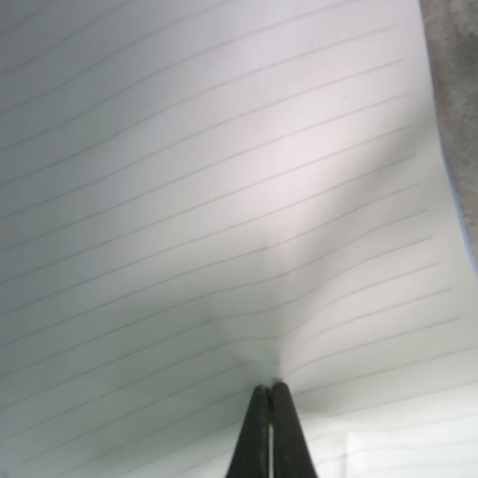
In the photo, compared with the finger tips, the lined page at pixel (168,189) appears higher.
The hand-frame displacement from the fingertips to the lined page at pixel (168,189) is 3 cm to the left, 6 cm up and 2 cm forward.
